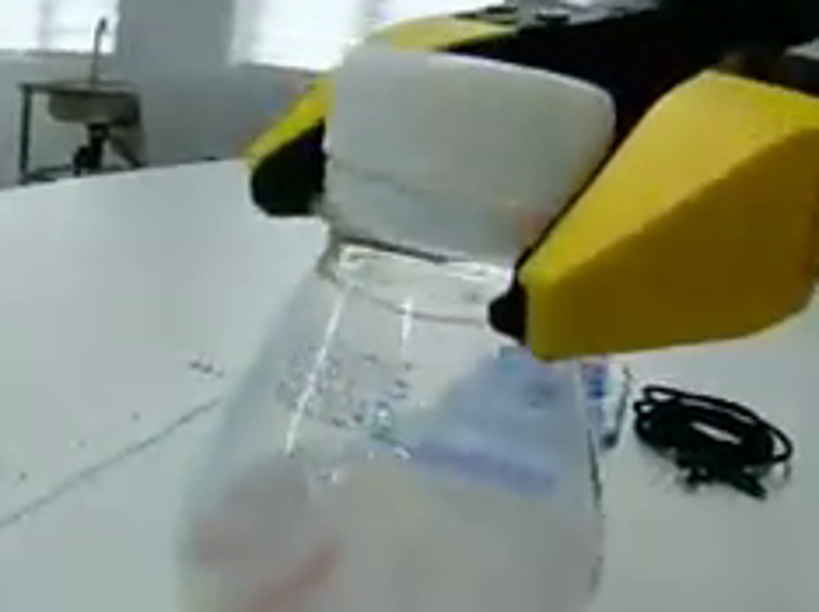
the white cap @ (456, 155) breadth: 2.9 cm.
